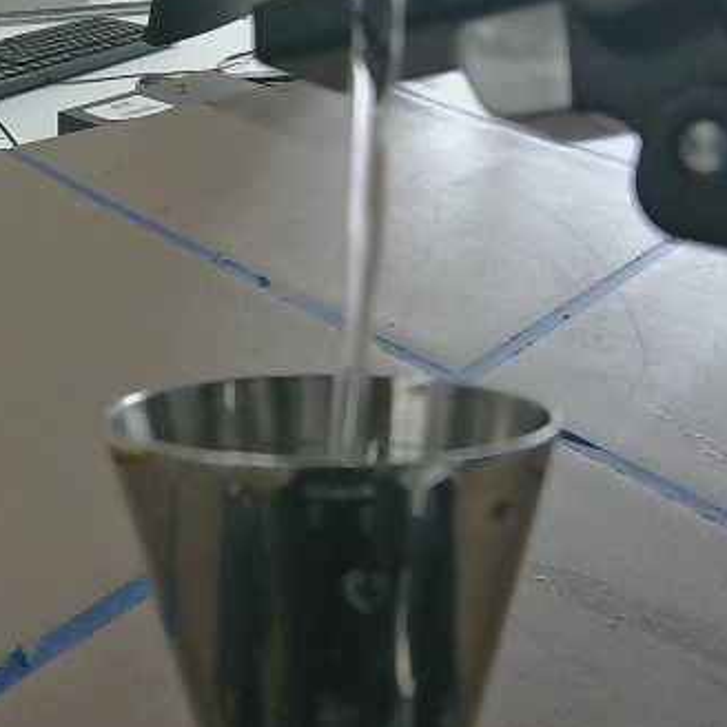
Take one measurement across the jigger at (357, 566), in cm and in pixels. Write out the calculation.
True size ≈ 3.6 cm
Edge pixels: (149, 566), (517, 566)
Size in the image = 517 - 149 = 368 px
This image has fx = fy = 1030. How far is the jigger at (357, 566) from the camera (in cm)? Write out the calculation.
Distance = focal length × true size / size in the image = 1030 × 3.6 / 368 = 10.1 cm
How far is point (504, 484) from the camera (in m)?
0.096
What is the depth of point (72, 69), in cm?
128.4
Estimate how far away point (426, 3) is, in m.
0.172
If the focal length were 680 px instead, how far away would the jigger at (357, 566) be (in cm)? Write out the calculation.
Distance = focal length × true size / size in the image = 680 × 3.6 / 368 = 6.7 cm
